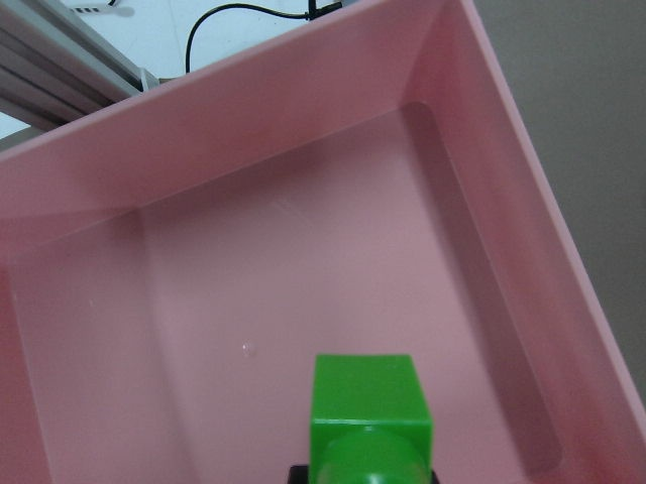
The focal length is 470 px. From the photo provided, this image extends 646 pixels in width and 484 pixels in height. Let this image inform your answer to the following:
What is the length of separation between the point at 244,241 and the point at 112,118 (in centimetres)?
11.1

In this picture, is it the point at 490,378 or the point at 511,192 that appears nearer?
the point at 511,192

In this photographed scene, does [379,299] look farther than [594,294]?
Yes

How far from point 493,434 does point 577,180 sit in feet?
0.492

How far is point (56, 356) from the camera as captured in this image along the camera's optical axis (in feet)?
1.002

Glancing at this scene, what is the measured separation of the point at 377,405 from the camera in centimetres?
12.1

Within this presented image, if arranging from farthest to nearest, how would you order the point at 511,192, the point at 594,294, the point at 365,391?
the point at 511,192
the point at 594,294
the point at 365,391

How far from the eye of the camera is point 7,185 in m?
0.230

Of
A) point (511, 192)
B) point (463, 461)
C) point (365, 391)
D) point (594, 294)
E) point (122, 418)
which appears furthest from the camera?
point (122, 418)

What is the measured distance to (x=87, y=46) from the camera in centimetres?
24.0

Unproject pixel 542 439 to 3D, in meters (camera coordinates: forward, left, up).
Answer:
(0.253, -0.118, -0.108)

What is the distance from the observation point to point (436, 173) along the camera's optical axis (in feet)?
0.910

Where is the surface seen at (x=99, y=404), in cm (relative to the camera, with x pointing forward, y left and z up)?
(29.7, 14.3, -10.5)

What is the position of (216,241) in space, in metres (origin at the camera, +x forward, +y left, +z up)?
(0.295, 0.068, -0.001)

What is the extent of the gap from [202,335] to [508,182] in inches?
7.78

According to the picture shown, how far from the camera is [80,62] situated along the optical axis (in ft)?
0.746

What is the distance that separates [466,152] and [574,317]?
0.105 m

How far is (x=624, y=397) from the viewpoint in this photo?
16.2 centimetres

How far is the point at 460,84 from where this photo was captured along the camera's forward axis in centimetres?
21.8

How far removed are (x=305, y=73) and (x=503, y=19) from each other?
14.3 centimetres

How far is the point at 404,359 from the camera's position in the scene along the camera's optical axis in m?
0.143

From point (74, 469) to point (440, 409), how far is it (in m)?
0.232

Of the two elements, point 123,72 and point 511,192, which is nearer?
point 511,192
